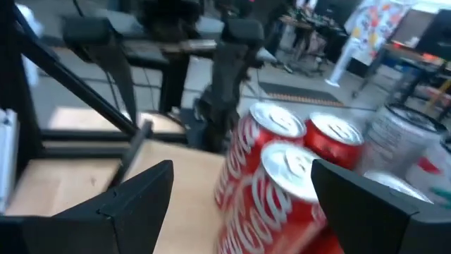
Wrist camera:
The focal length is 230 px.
Coming at the thin dark bar at <144, 133> from the side opposite the red Coca-Cola can at <275, 222>: is that the right or left in the camera image? Format: JSON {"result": "left"}
If a zoomed-in crop is centered on the red Coca-Cola can at <275, 222> and I want it on the silver can at <403, 130> instead, which way do I slide the crop, left or right? Format: JSON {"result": "right"}
With x increasing to the right across the image, is the x-coordinate of the silver can at <403, 130> greater than that of the thin dark bar at <144, 133>? Format: JSON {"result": "yes"}
Suppose you list the objects from nearest to farthest relative to the camera. Is the red Coca-Cola can at <275, 222> listed earlier than the silver can at <403, 130>? Format: JSON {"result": "yes"}
